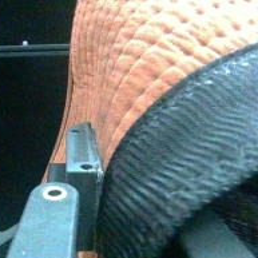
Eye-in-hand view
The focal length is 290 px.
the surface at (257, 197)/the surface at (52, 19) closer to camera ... The surface at (257, 197)
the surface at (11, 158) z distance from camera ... 121.3cm
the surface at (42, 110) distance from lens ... 115.7cm
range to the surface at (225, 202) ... 11.5cm
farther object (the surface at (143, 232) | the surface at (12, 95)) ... The surface at (12, 95)
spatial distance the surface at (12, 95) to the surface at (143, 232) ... 117.0cm
